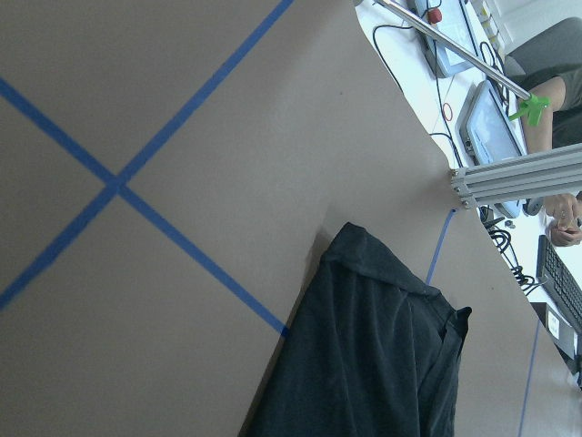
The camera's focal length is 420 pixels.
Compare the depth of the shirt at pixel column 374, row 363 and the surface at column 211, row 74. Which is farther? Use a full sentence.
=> Between the shirt at pixel column 374, row 363 and the surface at column 211, row 74, the one lying at greater depth is the shirt at pixel column 374, row 363.
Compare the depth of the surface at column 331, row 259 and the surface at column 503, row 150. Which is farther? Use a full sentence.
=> Between the surface at column 331, row 259 and the surface at column 503, row 150, the one lying at greater depth is the surface at column 503, row 150.
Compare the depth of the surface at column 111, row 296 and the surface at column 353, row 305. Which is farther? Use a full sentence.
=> Between the surface at column 111, row 296 and the surface at column 353, row 305, the one lying at greater depth is the surface at column 353, row 305.
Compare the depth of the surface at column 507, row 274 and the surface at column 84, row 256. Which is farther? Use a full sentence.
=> Between the surface at column 507, row 274 and the surface at column 84, row 256, the one lying at greater depth is the surface at column 507, row 274.
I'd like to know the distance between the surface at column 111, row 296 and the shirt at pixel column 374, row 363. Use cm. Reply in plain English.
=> Straight-line distance, the surface at column 111, row 296 to the shirt at pixel column 374, row 363: 29.5 centimetres.
